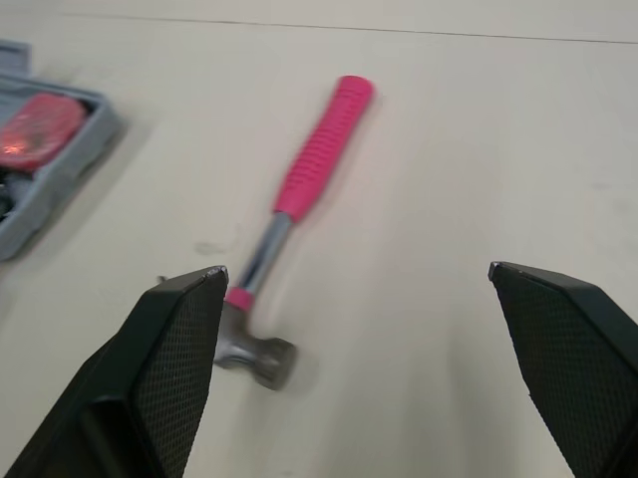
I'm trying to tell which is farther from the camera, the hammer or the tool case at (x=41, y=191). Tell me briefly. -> The tool case sits farther back.
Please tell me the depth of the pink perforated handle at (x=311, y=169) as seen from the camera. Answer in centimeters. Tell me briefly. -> It's 20.3cm away.
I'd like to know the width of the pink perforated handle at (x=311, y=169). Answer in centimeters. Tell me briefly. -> It measures about 1.9cm.
